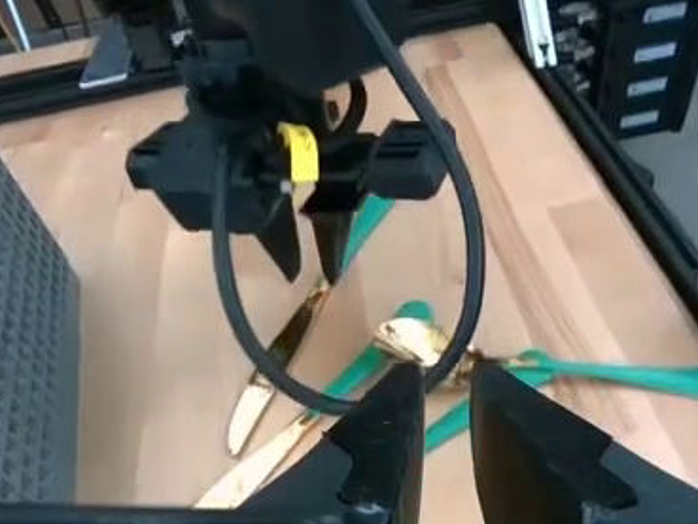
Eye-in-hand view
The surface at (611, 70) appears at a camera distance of 67.2 cm.
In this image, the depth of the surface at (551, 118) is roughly 51.8 cm.
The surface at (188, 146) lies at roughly 28.1 cm from the camera.
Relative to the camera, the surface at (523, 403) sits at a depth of 8.4 cm.
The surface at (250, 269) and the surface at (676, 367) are 28.2 cm apart.
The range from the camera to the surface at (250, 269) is 44.5 cm.
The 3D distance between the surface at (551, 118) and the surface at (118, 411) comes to 40.5 cm.
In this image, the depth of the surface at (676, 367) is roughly 32.9 cm.
